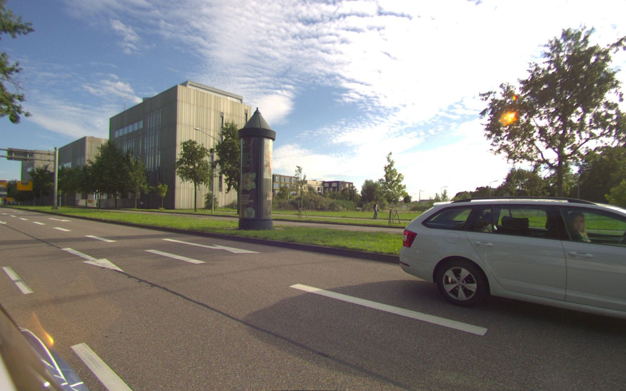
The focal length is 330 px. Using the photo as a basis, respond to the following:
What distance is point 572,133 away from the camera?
751 inches

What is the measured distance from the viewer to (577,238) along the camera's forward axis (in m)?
3.65

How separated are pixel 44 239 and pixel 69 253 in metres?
5.06

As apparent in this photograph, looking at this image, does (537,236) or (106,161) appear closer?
(537,236)

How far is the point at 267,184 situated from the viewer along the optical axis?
14243 millimetres

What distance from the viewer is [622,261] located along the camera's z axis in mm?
3357

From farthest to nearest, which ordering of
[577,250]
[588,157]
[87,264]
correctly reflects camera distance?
[588,157] → [87,264] → [577,250]

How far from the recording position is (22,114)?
14097 millimetres

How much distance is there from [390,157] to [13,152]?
1534 inches

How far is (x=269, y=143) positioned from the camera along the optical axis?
14.5m

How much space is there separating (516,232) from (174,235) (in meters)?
12.7

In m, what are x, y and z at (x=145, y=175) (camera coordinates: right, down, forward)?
(-32.90, -3.76, 65.90)

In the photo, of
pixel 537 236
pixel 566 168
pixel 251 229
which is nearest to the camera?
pixel 537 236

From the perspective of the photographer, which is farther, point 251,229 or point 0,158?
point 0,158

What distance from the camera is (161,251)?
9351mm

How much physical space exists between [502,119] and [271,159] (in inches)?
591

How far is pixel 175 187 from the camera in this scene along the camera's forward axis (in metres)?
62.1

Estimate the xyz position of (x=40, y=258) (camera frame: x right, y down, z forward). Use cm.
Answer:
(-691, 161, 841)

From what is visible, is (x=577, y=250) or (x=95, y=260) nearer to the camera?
(x=577, y=250)

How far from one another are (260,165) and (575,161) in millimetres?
17844

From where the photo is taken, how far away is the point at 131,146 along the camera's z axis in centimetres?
7714

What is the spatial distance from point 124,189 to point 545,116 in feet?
209

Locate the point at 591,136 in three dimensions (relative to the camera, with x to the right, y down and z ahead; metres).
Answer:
(14.90, -2.95, 17.10)
